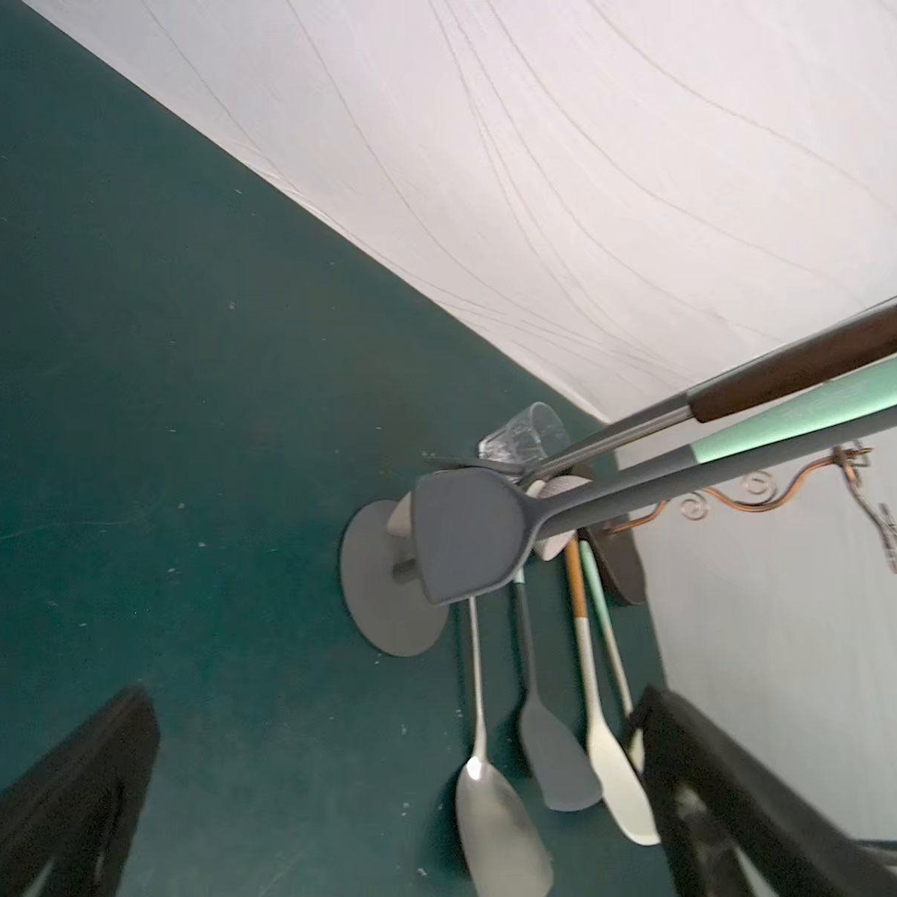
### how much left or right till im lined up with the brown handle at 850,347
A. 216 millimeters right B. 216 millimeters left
A

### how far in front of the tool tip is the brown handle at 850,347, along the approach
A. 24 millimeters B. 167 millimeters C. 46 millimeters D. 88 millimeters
B

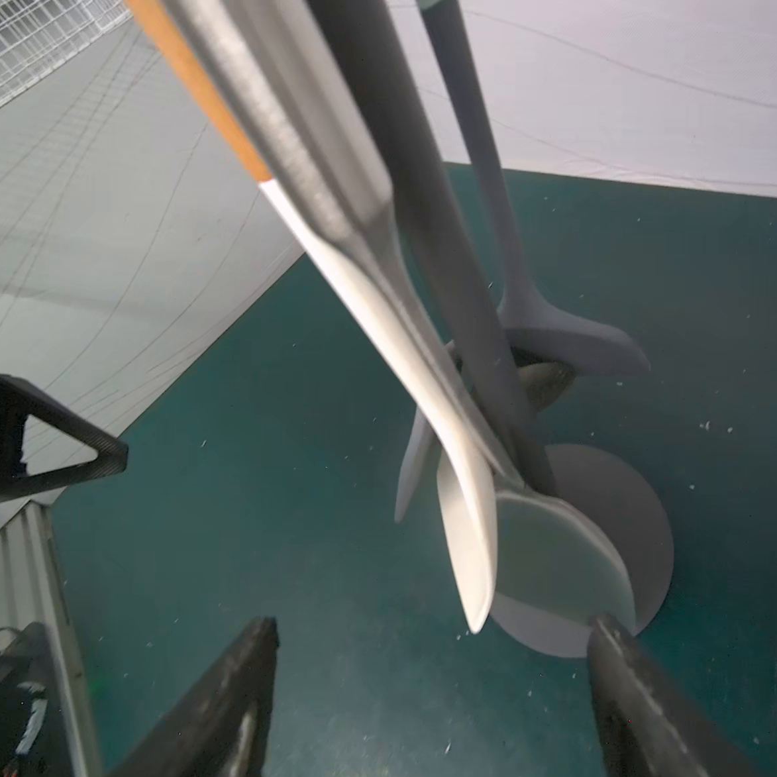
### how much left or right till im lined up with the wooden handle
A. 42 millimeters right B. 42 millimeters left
B

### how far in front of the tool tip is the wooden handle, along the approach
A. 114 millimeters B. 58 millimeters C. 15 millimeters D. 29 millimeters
D

